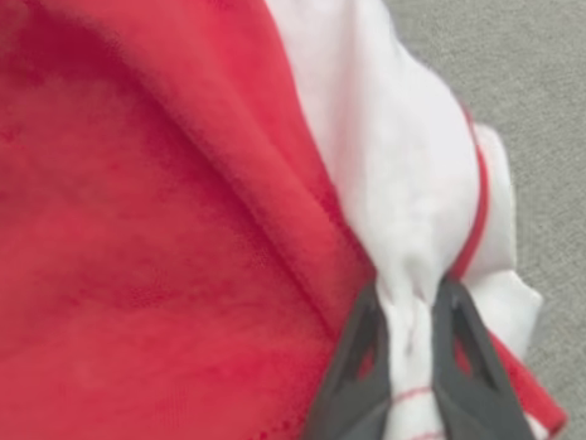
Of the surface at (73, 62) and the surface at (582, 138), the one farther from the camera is the surface at (582, 138).
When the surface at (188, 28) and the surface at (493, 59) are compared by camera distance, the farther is the surface at (493, 59).
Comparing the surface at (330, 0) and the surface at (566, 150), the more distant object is the surface at (566, 150).
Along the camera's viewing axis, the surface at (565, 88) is 20.8 cm out.
